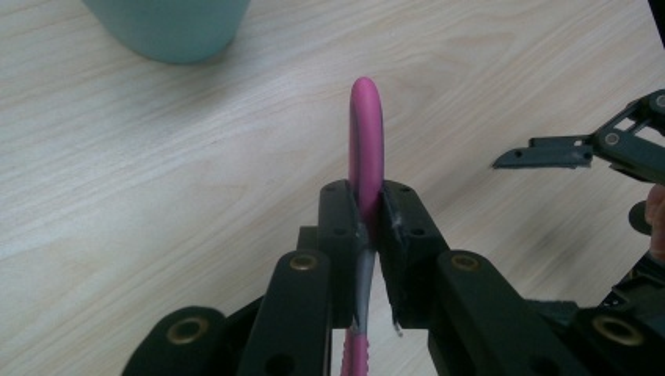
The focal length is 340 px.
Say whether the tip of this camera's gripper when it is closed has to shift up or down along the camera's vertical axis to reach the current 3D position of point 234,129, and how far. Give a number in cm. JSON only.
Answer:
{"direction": "up", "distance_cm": 4.0}

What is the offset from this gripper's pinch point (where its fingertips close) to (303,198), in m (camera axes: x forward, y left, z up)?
(0.087, 0.027, 0.002)

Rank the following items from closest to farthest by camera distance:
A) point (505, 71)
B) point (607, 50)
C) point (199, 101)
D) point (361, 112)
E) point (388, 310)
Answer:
point (361, 112) < point (199, 101) < point (388, 310) < point (505, 71) < point (607, 50)

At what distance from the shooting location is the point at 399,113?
22.7 centimetres

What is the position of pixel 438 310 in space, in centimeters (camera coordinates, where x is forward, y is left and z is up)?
(7.5, -2.3, -2.7)

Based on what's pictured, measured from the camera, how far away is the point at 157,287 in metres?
0.171

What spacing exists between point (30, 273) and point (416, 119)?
0.226m

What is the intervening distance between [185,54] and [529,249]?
274mm

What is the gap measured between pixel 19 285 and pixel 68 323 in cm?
2.6

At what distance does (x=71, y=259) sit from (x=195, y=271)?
55 millimetres

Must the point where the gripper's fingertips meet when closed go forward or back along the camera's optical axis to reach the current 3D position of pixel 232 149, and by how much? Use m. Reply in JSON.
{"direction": "forward", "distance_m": 0.074}

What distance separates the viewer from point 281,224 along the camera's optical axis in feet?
0.642

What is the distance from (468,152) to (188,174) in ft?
0.617

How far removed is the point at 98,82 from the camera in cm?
16.5

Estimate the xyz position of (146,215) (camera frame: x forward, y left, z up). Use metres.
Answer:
(0.171, 0.094, -0.014)

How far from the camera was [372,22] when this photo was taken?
0.727 feet

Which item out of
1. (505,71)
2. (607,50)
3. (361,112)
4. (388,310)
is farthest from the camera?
(607,50)

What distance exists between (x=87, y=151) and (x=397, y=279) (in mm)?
162

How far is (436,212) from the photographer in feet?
0.773

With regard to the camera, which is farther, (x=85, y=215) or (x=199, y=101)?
(x=199, y=101)

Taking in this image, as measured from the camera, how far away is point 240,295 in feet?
0.610

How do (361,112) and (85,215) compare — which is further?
(85,215)

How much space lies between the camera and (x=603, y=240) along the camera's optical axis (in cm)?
30.2

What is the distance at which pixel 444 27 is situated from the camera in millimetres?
243

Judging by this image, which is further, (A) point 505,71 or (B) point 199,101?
(A) point 505,71

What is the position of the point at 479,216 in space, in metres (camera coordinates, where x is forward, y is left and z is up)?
(0.249, -0.107, -0.021)

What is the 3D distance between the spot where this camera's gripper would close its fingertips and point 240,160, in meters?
0.099
